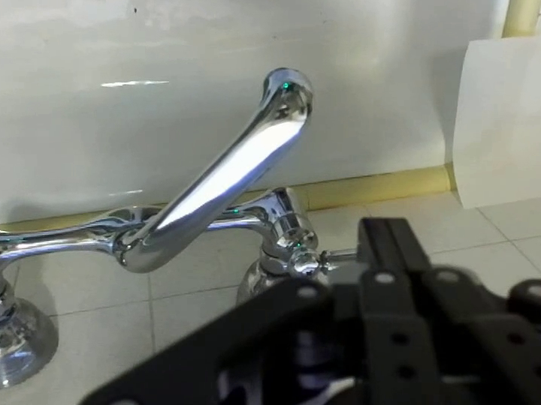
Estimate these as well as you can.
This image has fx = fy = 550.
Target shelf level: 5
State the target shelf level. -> Level 5
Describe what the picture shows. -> A shiny metal fixture with a curved spout stands on a pale tiled surface in front of a glossy white panel, with a black gripper at the lower right.
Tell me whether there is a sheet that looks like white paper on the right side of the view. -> Yes, a white sheet that looks like paper is at the right edge.
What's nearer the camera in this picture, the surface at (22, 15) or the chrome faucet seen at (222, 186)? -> The chrome faucet seen at (222, 186)
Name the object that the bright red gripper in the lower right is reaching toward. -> The gripper is black, not red, and it is close to a chrome faucet.
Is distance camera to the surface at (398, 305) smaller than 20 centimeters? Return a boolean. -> True
